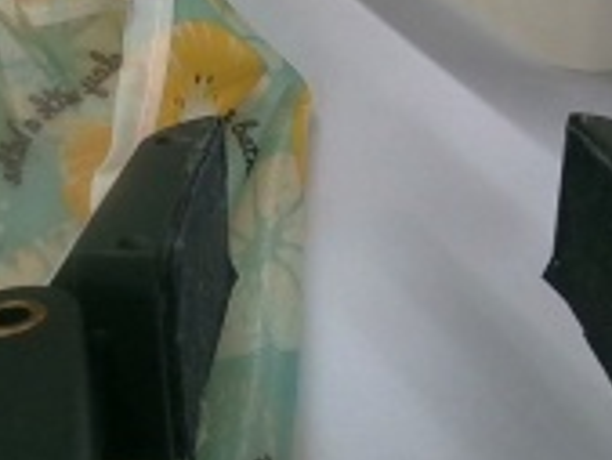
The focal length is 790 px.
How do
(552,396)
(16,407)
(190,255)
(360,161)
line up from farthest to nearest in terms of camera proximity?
(360,161) → (552,396) → (190,255) → (16,407)

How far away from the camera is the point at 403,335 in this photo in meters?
0.146

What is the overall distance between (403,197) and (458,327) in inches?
1.16

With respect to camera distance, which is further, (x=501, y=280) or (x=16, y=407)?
(x=501, y=280)

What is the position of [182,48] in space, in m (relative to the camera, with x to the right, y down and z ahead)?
(-0.021, -0.031, 0.132)

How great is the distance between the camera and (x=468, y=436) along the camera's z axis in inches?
5.34

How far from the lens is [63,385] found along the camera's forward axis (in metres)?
0.064

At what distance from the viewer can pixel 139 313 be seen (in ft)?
0.247

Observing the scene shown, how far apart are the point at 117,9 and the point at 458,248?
79mm

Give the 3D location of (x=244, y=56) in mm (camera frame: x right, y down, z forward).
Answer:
(-11, -33, 147)

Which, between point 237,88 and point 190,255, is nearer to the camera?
point 190,255

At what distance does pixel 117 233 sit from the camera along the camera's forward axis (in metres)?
0.079

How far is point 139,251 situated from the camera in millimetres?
76

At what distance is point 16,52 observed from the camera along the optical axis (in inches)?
5.94

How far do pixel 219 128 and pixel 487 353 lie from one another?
2.64 inches

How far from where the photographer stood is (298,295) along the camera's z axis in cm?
15.2

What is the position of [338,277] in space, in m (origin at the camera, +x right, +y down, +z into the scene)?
(0.007, 0.009, 0.155)

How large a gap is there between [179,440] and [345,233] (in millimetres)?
83

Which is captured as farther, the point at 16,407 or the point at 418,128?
the point at 418,128

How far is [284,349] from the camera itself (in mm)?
144

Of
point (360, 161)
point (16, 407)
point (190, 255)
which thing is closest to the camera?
point (16, 407)

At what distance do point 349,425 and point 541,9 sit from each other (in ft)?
0.281

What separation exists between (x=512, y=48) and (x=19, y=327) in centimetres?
12.9
